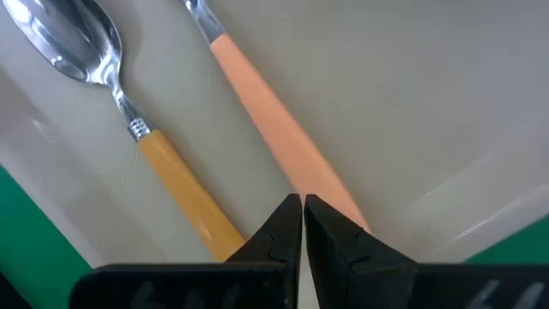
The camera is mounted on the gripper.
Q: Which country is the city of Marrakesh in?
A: Marrakesh is in Morocco.
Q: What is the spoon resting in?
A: The spoon is resting in a beige tray.
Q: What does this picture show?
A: A black gripper is above a beige tray holding a metal spoon with a yellow-orange handle and another utensil with a peach-coloured handle.
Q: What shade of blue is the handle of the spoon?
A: Not blue; it's yellow-orange.
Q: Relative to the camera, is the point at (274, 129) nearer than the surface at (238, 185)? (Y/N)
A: Y
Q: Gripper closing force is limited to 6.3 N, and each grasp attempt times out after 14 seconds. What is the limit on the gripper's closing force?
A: 6.3 N
